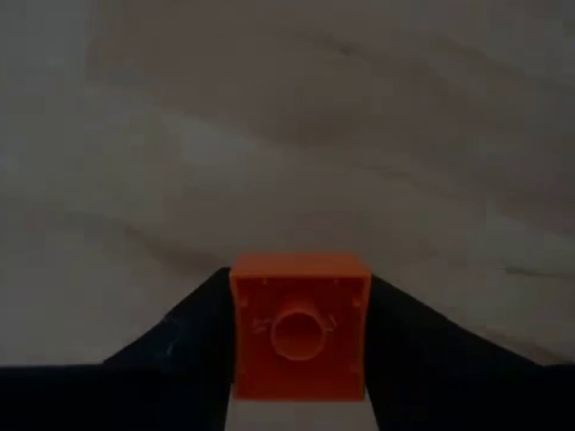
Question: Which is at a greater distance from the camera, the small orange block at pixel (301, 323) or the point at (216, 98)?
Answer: The point at (216, 98)

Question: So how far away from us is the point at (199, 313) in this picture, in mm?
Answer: 76 mm

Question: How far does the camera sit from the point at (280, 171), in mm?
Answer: 132 mm

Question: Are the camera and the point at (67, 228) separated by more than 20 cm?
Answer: No

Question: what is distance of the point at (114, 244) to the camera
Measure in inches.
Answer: 5.5 in

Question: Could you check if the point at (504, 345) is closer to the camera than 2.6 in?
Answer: No

